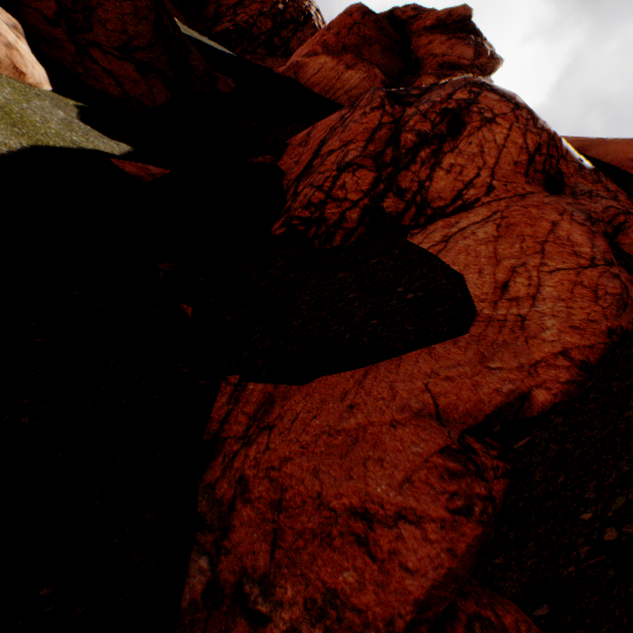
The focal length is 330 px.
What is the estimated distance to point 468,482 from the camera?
2.98 m

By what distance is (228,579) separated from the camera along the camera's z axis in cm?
280

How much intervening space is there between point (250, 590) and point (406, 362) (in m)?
2.67

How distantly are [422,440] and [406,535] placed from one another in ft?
2.73

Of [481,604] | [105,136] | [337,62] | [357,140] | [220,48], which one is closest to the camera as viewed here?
[481,604]

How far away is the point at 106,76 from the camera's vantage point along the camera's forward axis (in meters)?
9.09

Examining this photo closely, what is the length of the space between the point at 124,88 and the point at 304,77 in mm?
12916

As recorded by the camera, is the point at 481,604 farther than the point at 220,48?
No

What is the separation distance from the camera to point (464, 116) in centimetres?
595

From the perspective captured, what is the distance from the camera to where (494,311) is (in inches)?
165

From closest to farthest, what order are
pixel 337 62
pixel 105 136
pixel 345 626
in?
pixel 345 626, pixel 105 136, pixel 337 62

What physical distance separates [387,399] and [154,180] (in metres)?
6.74

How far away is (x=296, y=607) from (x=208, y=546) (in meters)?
0.95

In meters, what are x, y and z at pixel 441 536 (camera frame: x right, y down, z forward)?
(1.04, 1.84, 2.73)

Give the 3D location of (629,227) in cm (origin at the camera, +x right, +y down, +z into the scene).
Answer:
(465, -132, 500)

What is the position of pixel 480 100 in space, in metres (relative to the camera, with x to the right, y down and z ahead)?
(2.93, -3.87, 6.01)

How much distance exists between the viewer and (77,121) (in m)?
6.95

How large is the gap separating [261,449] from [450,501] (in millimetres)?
1838

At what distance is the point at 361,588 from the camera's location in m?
2.51

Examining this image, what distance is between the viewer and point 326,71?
18491 mm

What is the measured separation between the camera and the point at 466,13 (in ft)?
58.8

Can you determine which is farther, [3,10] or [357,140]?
[3,10]

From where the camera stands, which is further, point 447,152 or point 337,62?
point 337,62
